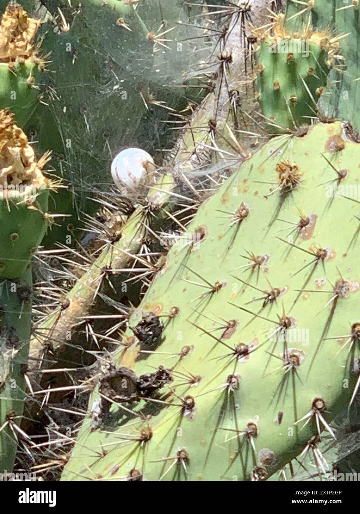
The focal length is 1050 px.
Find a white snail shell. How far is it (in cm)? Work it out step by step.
Pixel: (132, 168)
Opposite edges: (112, 176), (153, 159)
Span in pixels = √((153 - 112)² + (176 - 159)²) = 44 px
Real span ≈ 2.6 cm
Depth = focal length × real span / span in pixels = 1050 × 2.6 / 44 = 62.0 cm
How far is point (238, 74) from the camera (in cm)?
61.4
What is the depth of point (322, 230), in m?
0.459
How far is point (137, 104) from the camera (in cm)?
69.2
